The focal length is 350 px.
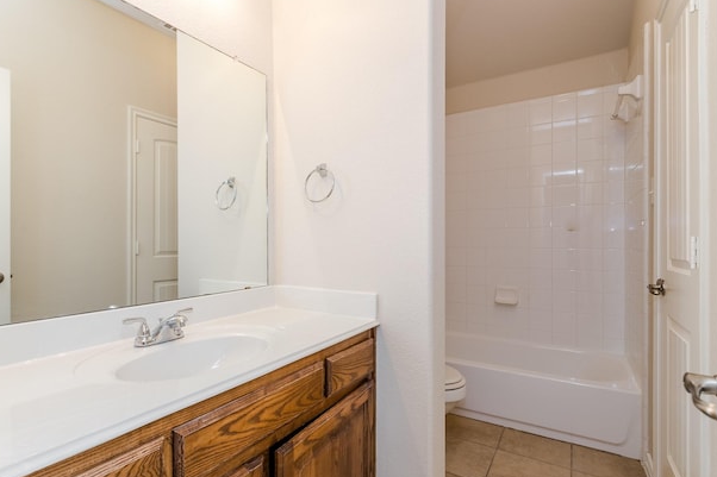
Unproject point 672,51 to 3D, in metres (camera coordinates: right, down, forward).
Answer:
(1.13, -0.67, 1.30)

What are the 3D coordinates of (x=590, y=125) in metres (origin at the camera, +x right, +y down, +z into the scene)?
(1.62, -0.79, 2.50)

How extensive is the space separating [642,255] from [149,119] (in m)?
2.42

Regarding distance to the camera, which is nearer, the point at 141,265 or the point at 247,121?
the point at 141,265

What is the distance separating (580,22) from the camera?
2.22m

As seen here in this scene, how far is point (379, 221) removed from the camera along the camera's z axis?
1.32 metres

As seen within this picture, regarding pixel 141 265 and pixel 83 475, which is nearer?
pixel 83 475

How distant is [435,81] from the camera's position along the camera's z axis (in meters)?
1.26

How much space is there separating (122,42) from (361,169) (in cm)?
89

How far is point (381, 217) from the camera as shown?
1318 mm

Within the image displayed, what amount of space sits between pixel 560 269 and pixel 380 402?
1946mm

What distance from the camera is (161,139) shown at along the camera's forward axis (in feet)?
4.00

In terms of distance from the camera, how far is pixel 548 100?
2.65 metres

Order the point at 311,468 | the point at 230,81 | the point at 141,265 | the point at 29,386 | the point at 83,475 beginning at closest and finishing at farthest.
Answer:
the point at 83,475 < the point at 29,386 < the point at 311,468 < the point at 141,265 < the point at 230,81

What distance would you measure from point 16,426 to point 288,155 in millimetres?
1252

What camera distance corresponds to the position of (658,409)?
1.52 metres

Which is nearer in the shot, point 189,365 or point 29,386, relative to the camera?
point 29,386

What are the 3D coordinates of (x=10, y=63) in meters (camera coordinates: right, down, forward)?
(-0.90, -0.45, 0.89)

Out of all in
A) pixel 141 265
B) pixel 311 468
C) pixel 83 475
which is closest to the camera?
pixel 83 475

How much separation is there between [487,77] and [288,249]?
2328 millimetres

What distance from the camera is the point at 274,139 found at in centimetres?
161

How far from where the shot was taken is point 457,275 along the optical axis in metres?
2.99

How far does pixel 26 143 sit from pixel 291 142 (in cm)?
88
